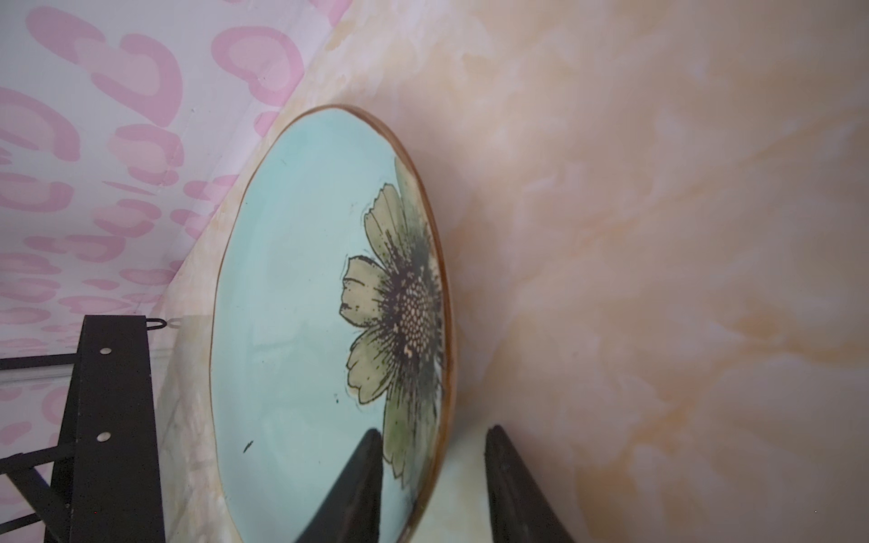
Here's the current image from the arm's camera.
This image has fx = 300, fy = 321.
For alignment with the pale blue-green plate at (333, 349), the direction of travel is left.
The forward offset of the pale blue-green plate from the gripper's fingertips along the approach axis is 5 cm.
